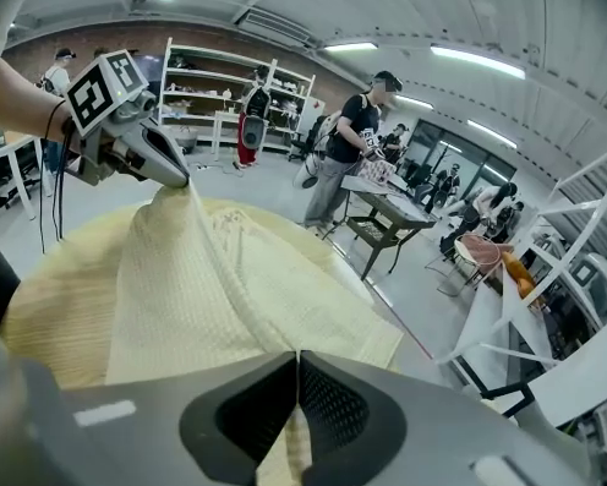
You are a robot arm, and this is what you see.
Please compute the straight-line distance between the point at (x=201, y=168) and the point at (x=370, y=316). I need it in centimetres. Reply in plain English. Measured point to point, the point at (x=201, y=168) and the point at (x=370, y=316) are 296.0 centimetres apart.
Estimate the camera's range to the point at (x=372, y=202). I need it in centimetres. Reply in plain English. The point at (x=372, y=202) sits 119.7 centimetres from the camera.
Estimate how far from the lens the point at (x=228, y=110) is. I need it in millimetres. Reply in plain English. In this image, the depth of the point at (x=228, y=110) is roughly 2879 millimetres.
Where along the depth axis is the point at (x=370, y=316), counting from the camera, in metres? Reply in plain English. The camera sees the point at (x=370, y=316) at a depth of 0.266 metres.
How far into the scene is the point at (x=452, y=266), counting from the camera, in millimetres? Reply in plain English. The point at (x=452, y=266) lies at roughly 2466 millimetres from the camera.
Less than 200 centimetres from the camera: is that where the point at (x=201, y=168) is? No.
